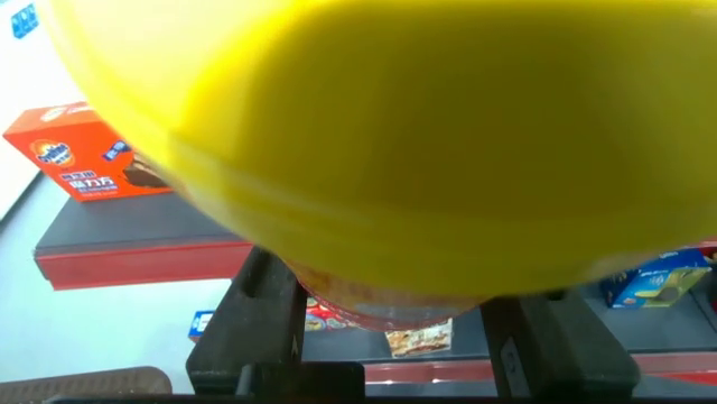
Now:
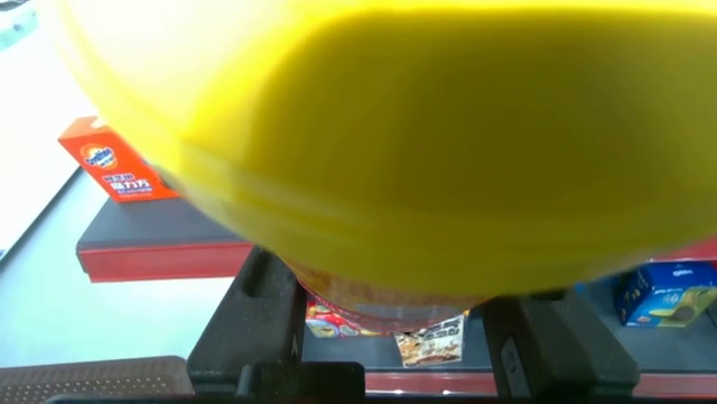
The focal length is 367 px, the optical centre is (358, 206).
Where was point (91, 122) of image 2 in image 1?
[41, 115]
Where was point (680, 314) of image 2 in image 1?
[665, 295]
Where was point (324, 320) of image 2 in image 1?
[311, 314]
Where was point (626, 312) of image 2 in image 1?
[613, 295]
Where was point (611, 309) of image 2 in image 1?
[597, 291]
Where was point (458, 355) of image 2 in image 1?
[447, 343]
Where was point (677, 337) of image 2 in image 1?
[661, 316]
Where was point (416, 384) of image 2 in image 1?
[406, 374]
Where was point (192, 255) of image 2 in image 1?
[163, 257]
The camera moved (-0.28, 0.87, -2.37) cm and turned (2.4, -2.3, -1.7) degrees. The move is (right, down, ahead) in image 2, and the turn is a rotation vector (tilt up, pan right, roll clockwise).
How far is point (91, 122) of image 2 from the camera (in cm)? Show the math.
Match in image 1: (41, 115)
Lens distortion: small
Corrected for the turn = (41, 115) rotated by (-2.4, 2.3, 1.7) degrees = (71, 125)
Disparity in x = 71 - 91 = -20 px
Pixels from centre = 71 - 358 = -287 px
Depth = (focal length * move right - pixels from centre * move ahead) / disparity = (367 * (-0.28) - (-287) * (-2.37)) / (-20) = (-102.76 - 680.19) / (-20) = -782.95 / (-20) = 39.1 cm
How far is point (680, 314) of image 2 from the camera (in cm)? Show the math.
Match in image 1: (665, 295)
Lens distortion: small
Corrected for the turn = (665, 295) rotated by (-2.4, 2.3, 1.7) degrees = (692, 325)
Disparity in x = 692 - 680 = 12 px
Pixels from centre = 692 - 358 = 334 px
Depth = (focal length * move right - pixels from centre * move ahead) / disparity = (367 * (-0.28) - 334 * (-2.37)) / 12 = (-102.76 - (-791.58)) / 12 = 688.82 / 12 = 57.4 cm
